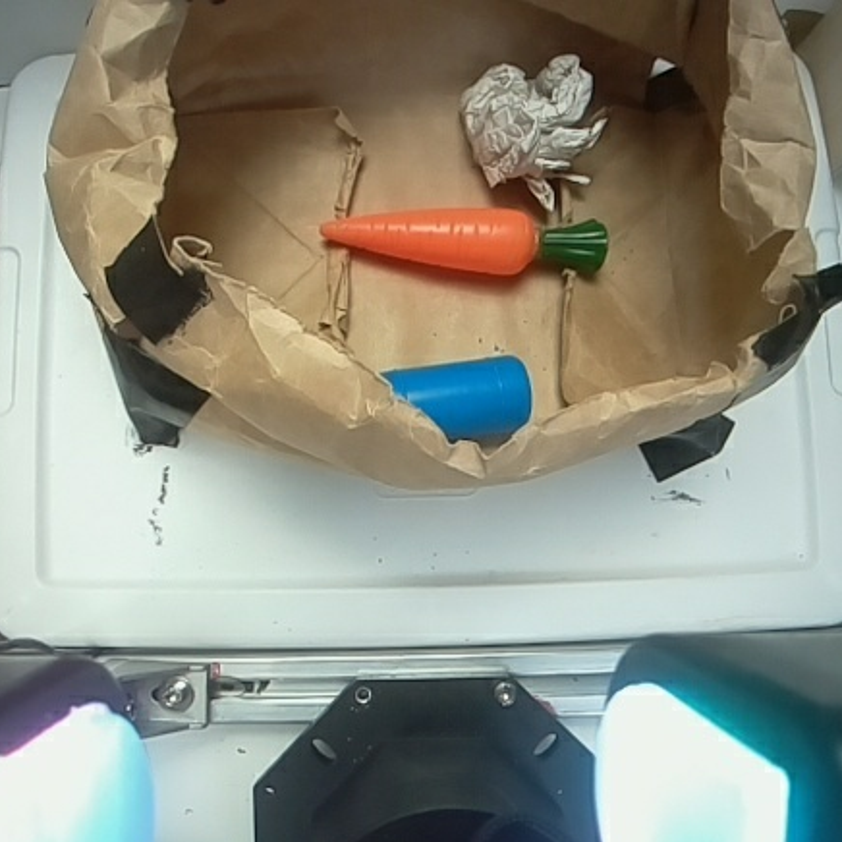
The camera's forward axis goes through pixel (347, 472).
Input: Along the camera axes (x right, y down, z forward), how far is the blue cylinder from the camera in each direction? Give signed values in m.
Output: (0.048, -0.033, 0.269)
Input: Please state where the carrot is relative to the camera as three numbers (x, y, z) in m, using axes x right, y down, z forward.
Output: (0.049, -0.105, 0.281)
